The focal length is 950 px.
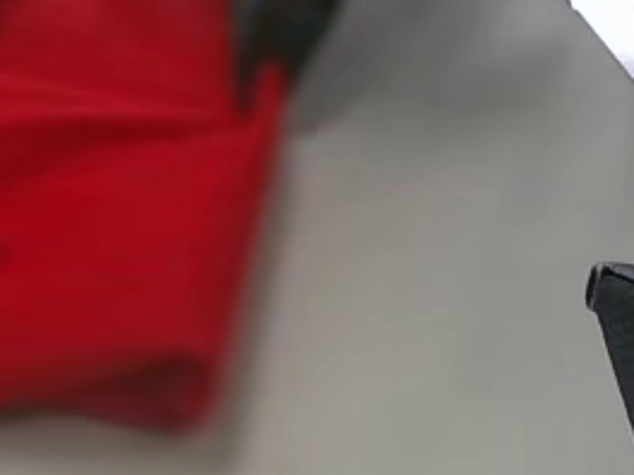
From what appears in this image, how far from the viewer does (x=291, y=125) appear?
257 millimetres

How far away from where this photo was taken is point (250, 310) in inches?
8.00

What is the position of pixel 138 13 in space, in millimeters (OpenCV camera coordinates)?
(-56, -70, 290)

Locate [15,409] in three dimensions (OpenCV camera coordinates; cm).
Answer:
(-5.8, 3.3, 17.7)

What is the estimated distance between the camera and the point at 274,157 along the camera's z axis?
24.4cm

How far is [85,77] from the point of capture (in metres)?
0.264

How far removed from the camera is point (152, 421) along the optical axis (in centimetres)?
17.9

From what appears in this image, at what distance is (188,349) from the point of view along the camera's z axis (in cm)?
18.2

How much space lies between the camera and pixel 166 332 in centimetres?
18.4

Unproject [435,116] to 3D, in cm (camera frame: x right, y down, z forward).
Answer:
(3.2, -3.3, 26.8)

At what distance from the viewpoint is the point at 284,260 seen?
21.6 cm

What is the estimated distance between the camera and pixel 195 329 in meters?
0.186

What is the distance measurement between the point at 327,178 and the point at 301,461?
0.279 ft
